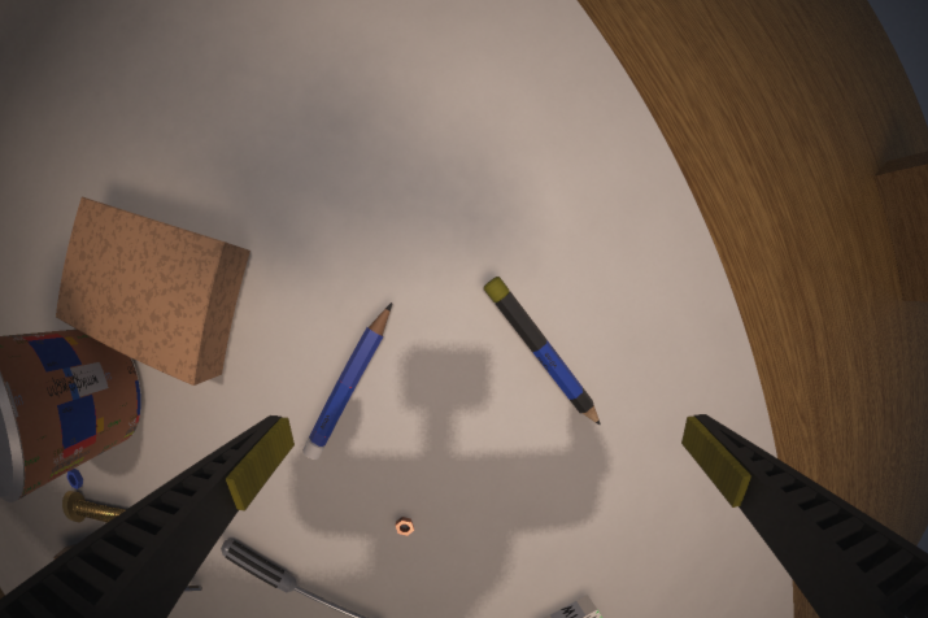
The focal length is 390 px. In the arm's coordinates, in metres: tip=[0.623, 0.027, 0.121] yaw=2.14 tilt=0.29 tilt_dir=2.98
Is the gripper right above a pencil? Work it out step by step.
Pencil: pixel (540, 347)
Where the gripper would land: (445, 367)
Gap right in the image ≈ 0.050 m
Gap up in the image ≈ 0.011 m
Image right, in the arm's axes = (cos(yaw), sin(yaw)) = (cos(2.14), sin(2.14)) = (-0.539, 0.842)
Image up, in the arm's axes = (-sin(yaw), cos(yaw)) = (-0.842, -0.539)
Move = gap right × image right + gap up × image up = 0.050 × (-0.539, 0.842) + 0.011 × (-0.842, -0.539) = (-0.036, 0.036) m
New position = tip + move = (0.623, 0.027) + (-0.036, 0.036) = (0.587, 0.063) m
Length of the move = √((-0.036)² + 0.036²) = 0.051 m
Lined up (within 0.02 m)? 0.051 ≥ 0.02, so no
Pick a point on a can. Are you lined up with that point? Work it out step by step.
Can: pixel (88, 396)
Where the gripper would land: (445, 367)
Gap right in the image ≈ -0.190 m
Gap up in the image ≈ -0.011 m
Image right, in the arm's axes = (cos(yaw), sin(yaw)) = (cos(2.14), sin(2.14)) = (-0.539, 0.842)
Image up, in the arm's axes = (-sin(yaw), cos(yaw)) = (-0.842, -0.539)
Move = gap right × image right + gap up × image up = -0.190 × (-0.539, 0.842) + (-0.011) × (-0.842, -0.539) = (0.112, -0.154) m
New position = tip + move = (0.623, 0.027) + (0.112, -0.154) = (0.735, -0.127) m
Length of the move = √(0.112² + (-0.154)²) = 0.190 m
Lined up (within 0.02 m)? 0.190 ≥ 0.02, so no
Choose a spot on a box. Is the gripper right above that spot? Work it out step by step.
Box: pixel (151, 290)
Where the gripper would land: (445, 367)
Gap right in the image ≈ -0.153 m
Gap up in the image ≈ 0.041 m
Image right, in the arm's axes = (cos(yaw), sin(yaw)) = (cos(2.14), sin(2.14)) = (-0.539, 0.842)
Image up, in the arm's axes = (-sin(yaw), cos(yaw)) = (-0.842, -0.539)
Move = gap right × image right + gap up × image up = -0.153 × (-0.539, 0.842) + 0.041 × (-0.842, -0.539) = (0.048, -0.151) m
New position = tip + move = (0.623, 0.027) + (0.048, -0.151) = (0.671, -0.124) m
Length of the move = √(0.048² + (-0.151)²) = 0.158 m
Lined up (within 0.02 m)? 0.158 ≥ 0.02, so no
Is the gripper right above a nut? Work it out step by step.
Nut: pixel (404, 522)
Where the gripper would land: (445, 367)
Gap right in the image ≈ -0.027 m
Gap up in the image ≈ -0.091 m
Image right, in the arm's axes = (cos(yaw), sin(yaw)) = (cos(2.14), sin(2.14)) = (-0.539, 0.842)
Image up, in the arm's axes = (-sin(yaw), cos(yaw)) = (-0.842, -0.539)
Move = gap right × image right + gap up × image up = -0.027 × (-0.539, 0.842) + (-0.091) × (-0.842, -0.539) = (0.091, 0.026) m
New position = tip + move = (0.623, 0.027) + (0.091, 0.026) = (0.714, 0.053) m
Length of the move = √(0.091² + 0.026²) = 0.095 m
Lined up (within 0.02 m)? 0.095 ≥ 0.02, so no
